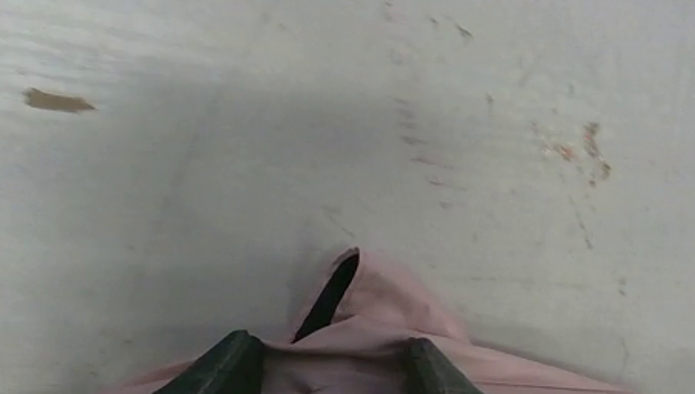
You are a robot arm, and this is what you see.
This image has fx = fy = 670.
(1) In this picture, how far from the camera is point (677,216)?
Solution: 18.3 centimetres from the camera.
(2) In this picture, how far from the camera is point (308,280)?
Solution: 15.3 centimetres from the camera.
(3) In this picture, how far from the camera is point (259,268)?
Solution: 14.9 centimetres from the camera.
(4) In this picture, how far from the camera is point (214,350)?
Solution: 12.9 centimetres from the camera.
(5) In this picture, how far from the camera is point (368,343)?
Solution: 15.0 centimetres from the camera.
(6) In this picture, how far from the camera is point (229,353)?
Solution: 12.6 centimetres from the camera.
